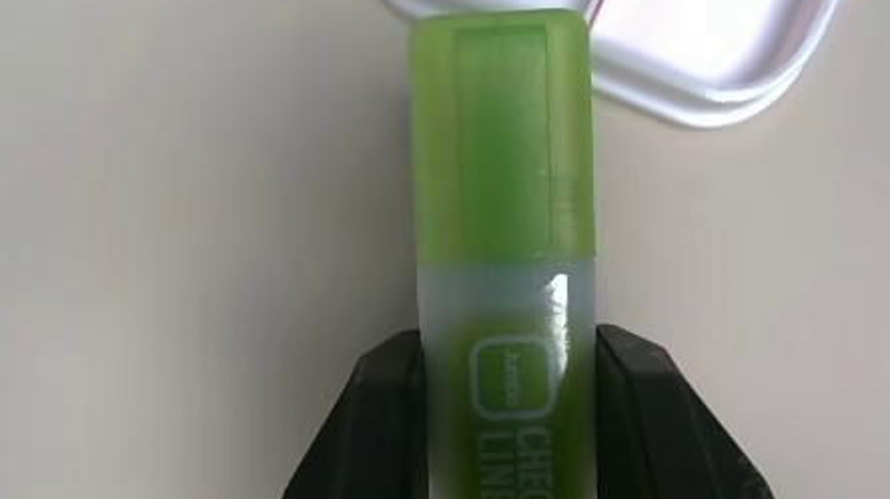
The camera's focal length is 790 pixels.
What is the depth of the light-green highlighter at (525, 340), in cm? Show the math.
Real size ≈ 2.4 cm
Endpoints: (424, 343), (594, 338)
Apparent size = √((594 − 424)² + (343 − 338)²) = 170 px
Depth = focal length × real size / apparent size = 790 × 2.4 / 170 = 11.2 cm
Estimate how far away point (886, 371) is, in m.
0.144
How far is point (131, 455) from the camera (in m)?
0.155
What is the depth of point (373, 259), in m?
0.151
